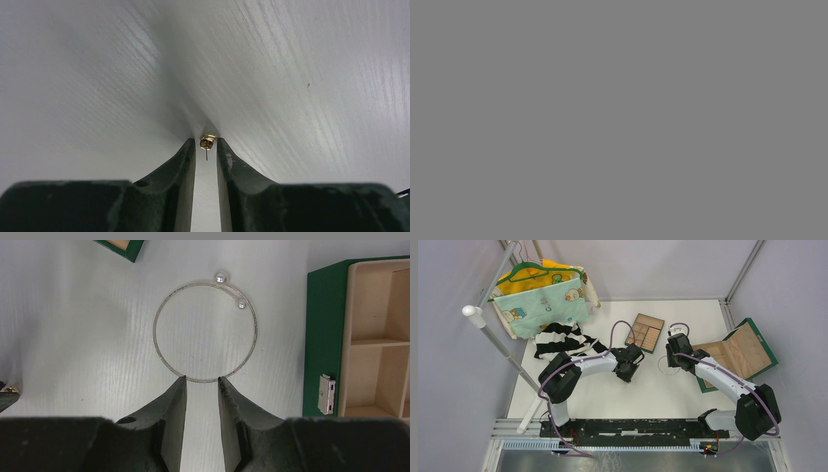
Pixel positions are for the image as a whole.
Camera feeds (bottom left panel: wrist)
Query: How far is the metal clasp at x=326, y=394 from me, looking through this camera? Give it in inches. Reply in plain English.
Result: In camera coordinates, the metal clasp at x=326, y=394 has a depth of 7.3 in.
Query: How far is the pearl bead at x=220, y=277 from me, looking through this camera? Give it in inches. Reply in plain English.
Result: In camera coordinates, the pearl bead at x=220, y=277 has a depth of 8.1 in.
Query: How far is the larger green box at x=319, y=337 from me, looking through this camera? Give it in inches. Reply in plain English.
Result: In camera coordinates, the larger green box at x=319, y=337 has a depth of 7.9 in.
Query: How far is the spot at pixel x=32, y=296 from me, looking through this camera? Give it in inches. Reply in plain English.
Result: In camera coordinates, the spot at pixel x=32, y=296 has a depth of 8.5 in.
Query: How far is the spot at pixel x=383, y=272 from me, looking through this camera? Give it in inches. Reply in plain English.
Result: In camera coordinates, the spot at pixel x=383, y=272 has a depth of 8.4 in.
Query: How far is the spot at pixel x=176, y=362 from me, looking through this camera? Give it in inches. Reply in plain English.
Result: In camera coordinates, the spot at pixel x=176, y=362 has a depth of 9.2 in.
